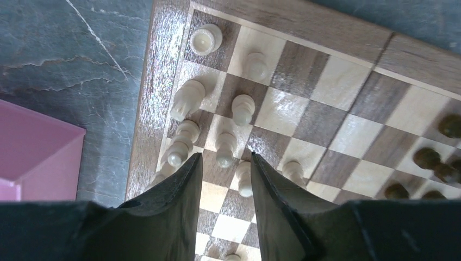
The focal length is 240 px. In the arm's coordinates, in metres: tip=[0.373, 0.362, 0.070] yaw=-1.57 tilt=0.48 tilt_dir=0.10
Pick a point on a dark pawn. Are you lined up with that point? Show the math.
Dark pawn: at (450, 123)
Spot straight below the gripper: (226, 154)
Offset right in the picture ≈ 0.150 m
Offset up in the picture ≈ 0.016 m
Picture right, in the arm's axes = (cos(yaw), sin(yaw)) = (cos(-1.57), sin(-1.57)) = (0.001, -1.000)
Picture up, in the arm's axes = (-sin(yaw), cos(yaw)) = (1.000, 0.001)
Move = offset right * picture right + offset up * picture up = 0.150 * (0.001, -1.000) + 0.016 * (1.000, 0.001) = (0.016, -0.150) m
Goal = tip + move = (0.373, 0.362) + (0.016, -0.150) = (0.389, 0.212) m
Distance to move = sqrt(0.016^2 + (-0.150)^2) = 0.151 m
Lined up (within 0.02 m)? 0.151 >= 0.02, so no
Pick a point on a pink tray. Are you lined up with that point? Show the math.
Pink tray: at (41, 141)
Spot straight below the gripper: (226, 154)
Offset right in the picture ≈ -0.145 m
Offset up in the picture ≈ -0.001 m
Picture right, in the arm's axes = (cos(yaw), sin(yaw)) = (cos(-1.57), sin(-1.57)) = (0.001, -1.000)
Picture up, in the arm's axes = (-sin(yaw), cos(yaw)) = (1.000, 0.001)
Move = offset right * picture right + offset up * picture up = -0.145 * (0.001, -1.000) + (-0.001) * (1.000, 0.001) = (-0.001, 0.145) m
Goal = tip + move = (0.373, 0.362) + (-0.001, 0.145) = (0.372, 0.507) m
Distance to move = sqrt((-0.001)^2 + 0.145^2) = 0.145 m
Lined up (within 0.02 m)? 0.145 >= 0.02, so no
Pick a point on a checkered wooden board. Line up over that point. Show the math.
Checkered wooden board: at (344, 119)
Spot straight below the gripper: (226, 154)
Offset right in the picture ≈ 0.082 m
Offset up in the picture ≈ 0.016 m
Picture right, in the arm's axes = (cos(yaw), sin(yaw)) = (cos(-1.57), sin(-1.57)) = (0.001, -1.000)
Picture up, in the arm's axes = (-sin(yaw), cos(yaw)) = (1.000, 0.001)
Move = offset right * picture right + offset up * picture up = 0.082 * (0.001, -1.000) + 0.016 * (1.000, 0.001) = (0.016, -0.082) m
Goal = tip + move = (0.373, 0.362) + (0.016, -0.082) = (0.389, 0.280) m
Distance to move = sqrt(0.016^2 + (-0.082)^2) = 0.084 m
Already lined up (within 0.02 m)? 0.084 >= 0.02, so no
